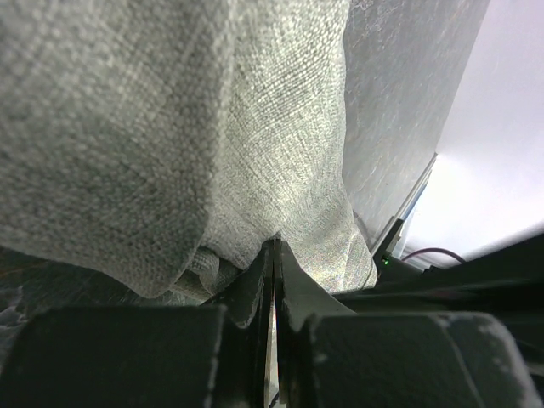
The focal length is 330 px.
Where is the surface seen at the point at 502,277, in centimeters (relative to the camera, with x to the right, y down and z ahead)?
(8.9, 2.8, 12.9)

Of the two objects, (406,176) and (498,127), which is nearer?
(406,176)

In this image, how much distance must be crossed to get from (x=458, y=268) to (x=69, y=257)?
0.143 metres

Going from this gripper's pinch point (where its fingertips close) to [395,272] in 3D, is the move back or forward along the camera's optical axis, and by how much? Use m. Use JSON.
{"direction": "forward", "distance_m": 0.323}

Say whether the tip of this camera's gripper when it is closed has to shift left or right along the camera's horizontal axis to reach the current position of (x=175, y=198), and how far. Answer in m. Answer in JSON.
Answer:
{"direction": "left", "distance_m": 0.024}

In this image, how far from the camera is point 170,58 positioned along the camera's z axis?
0.069 metres

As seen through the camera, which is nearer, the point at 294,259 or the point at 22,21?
the point at 22,21

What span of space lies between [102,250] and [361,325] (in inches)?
2.63

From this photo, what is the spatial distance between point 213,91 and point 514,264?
0.428ft

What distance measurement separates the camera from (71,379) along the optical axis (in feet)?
0.098

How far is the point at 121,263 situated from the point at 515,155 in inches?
27.17

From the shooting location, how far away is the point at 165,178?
0.264ft

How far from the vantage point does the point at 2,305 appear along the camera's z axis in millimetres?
68

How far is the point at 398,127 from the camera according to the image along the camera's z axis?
0.978 ft

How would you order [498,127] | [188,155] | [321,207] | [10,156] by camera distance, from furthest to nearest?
[498,127], [321,207], [188,155], [10,156]

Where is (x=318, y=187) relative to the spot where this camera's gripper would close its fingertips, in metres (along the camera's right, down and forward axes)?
(0.022, -0.027, 0.016)

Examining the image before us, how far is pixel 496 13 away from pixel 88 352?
630 mm

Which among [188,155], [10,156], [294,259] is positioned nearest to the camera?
[10,156]

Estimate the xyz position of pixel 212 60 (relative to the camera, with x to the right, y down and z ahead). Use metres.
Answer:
(-0.014, -0.032, 0.074)

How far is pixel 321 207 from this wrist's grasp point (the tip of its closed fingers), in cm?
4.5

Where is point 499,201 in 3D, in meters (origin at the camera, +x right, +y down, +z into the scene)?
(0.439, -0.008, 0.651)

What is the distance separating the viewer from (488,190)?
2.141 feet

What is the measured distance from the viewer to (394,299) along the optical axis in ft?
0.504

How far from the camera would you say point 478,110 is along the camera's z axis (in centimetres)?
57.2

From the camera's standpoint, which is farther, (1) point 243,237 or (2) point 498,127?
(2) point 498,127

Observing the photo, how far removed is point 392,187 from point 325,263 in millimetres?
212

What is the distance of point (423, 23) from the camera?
0.236 m
